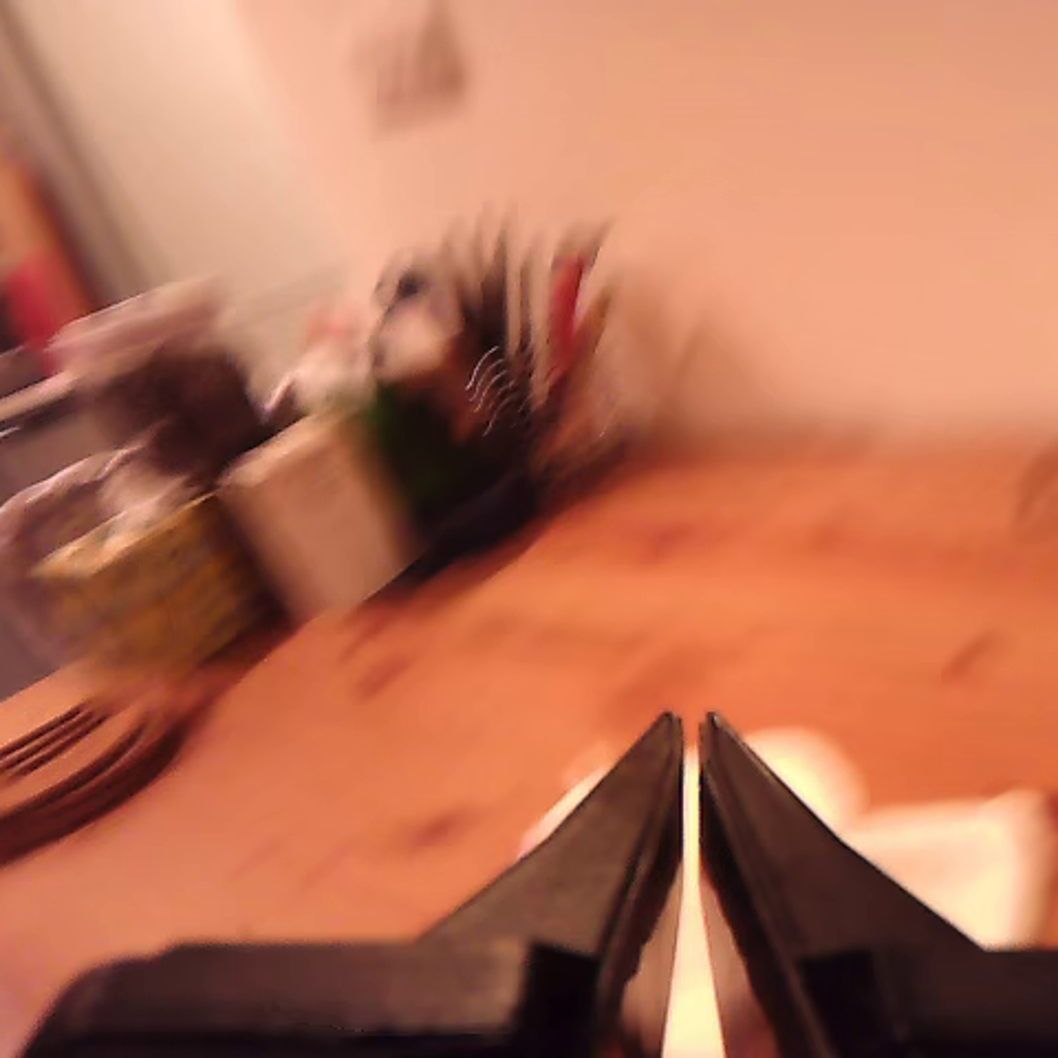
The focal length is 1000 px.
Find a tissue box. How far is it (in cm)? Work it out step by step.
Position in the image: (162, 594)
Opposite edges: (115, 525), (191, 665)
Apparent span = sqrt((191 - 115)**2 + (665 - 525)**2) = 159 px
Physical span ~ 13.9 cm
Distance = focal length * physical span / apparent span = 1000 * 13.9 / 159 = 87.4 cm
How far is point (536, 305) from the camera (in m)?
1.020
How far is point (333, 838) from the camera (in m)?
0.598
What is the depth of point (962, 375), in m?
0.842
